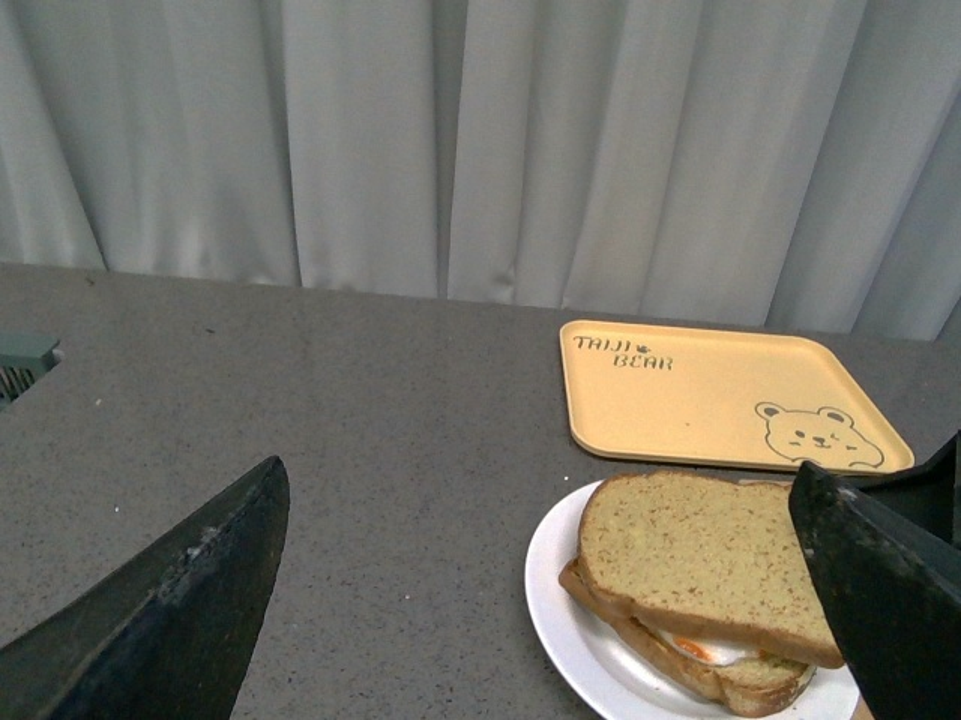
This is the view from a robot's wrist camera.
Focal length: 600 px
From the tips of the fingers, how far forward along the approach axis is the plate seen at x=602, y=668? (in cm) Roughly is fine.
13 centimetres
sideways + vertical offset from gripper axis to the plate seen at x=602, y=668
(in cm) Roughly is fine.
6 centimetres to the right / 25 centimetres down
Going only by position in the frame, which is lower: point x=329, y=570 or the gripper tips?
point x=329, y=570
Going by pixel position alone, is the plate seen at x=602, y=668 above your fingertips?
no
